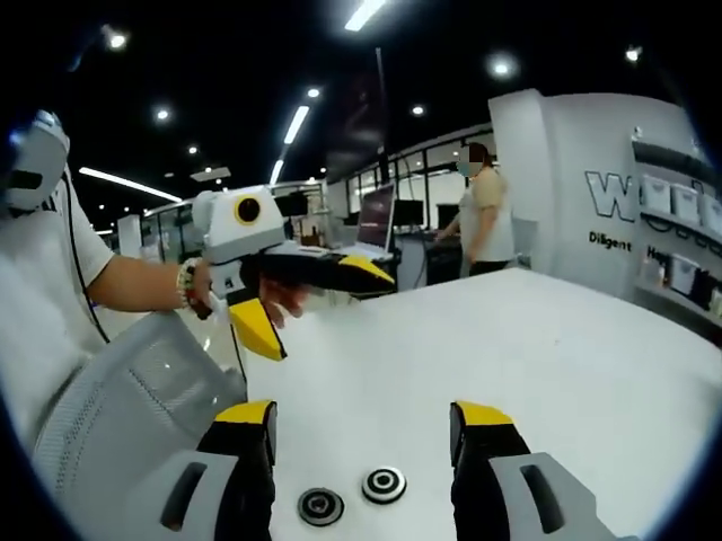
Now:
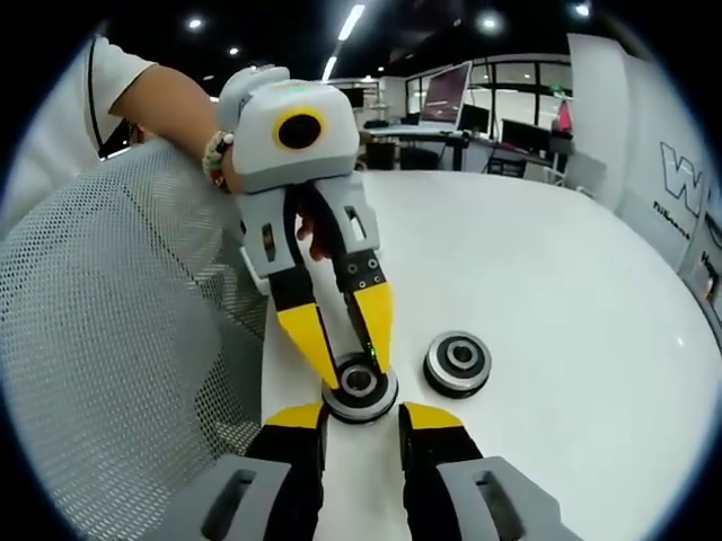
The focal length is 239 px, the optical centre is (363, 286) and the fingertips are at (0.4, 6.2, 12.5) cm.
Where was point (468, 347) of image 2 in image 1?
[387, 475]
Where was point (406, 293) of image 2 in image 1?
[345, 425]
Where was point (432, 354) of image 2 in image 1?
[365, 481]
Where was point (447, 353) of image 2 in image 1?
[373, 481]
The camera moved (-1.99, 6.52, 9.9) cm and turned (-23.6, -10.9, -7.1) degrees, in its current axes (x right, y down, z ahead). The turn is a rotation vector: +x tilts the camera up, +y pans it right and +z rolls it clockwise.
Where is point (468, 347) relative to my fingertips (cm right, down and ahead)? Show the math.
Match in image 1: (387, 475)
Lens distortion: too large to triangulate
Depth ≈ 13.5 cm
Right of the camera ≈ 6.5 cm
Down from the camera ≈ 3.8 cm
Offset = (right, down, depth) - fingertips = (6.5, 3.8, 13.5) - (0.4, 6.2, 12.5) = (6.1, -2.4, 1.0) cm
Would the fingertips close on that exact spot? no
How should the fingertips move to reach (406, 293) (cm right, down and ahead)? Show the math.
Match in image 1: (345, 425)
Lens distortion: too large to triangulate
Depth ≈ 20.6 cm
Right of the camera = (x - centre x) · depth / focal length = (406 - 363) · 20.6 / 239 = 3.7 cm
Down from the camera = (y - centre y) · depth / focal length = (293 - 286) · 20.6 / 239 = 0.6 cm
Offset = (right, down, depth) - fingertips = (3.7, 0.6, 20.6) - (0.4, 6.2, 12.5) = (3.3, -5.6, 8.1) cm
Would the fingertips close on that exact spot? no
